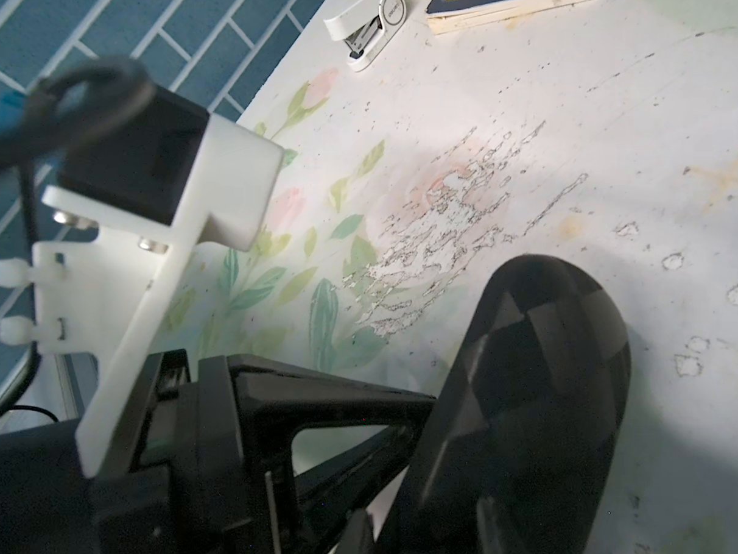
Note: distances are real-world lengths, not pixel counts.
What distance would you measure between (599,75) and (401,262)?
5.83 inches

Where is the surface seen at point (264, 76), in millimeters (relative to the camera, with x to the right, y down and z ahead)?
(-126, -235, 549)

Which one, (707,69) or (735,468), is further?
(707,69)

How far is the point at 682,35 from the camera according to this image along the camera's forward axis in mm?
196

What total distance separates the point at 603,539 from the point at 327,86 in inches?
15.01

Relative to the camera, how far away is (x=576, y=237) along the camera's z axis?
184 mm

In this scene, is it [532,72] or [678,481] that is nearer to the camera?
[678,481]

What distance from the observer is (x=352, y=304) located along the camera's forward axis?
25.2cm

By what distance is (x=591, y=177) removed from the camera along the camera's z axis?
7.57 inches

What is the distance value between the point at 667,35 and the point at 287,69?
37.2 cm

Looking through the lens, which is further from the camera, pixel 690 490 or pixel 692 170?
pixel 692 170

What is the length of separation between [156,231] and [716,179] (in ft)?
0.68

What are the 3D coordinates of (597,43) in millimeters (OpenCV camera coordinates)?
(135, -127, 227)

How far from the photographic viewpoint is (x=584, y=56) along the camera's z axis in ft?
0.75

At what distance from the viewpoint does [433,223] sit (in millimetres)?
242

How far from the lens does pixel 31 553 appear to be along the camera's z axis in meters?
0.10

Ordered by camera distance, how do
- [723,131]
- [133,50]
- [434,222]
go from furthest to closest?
1. [133,50]
2. [434,222]
3. [723,131]

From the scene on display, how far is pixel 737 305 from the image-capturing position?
0.13 m

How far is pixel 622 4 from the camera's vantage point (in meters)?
0.23

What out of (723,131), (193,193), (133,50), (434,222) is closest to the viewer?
(193,193)

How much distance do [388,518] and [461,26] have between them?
12.66 inches

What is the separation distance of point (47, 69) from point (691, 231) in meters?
0.55

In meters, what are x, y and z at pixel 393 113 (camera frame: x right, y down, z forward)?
(0.021, -0.115, 0.315)
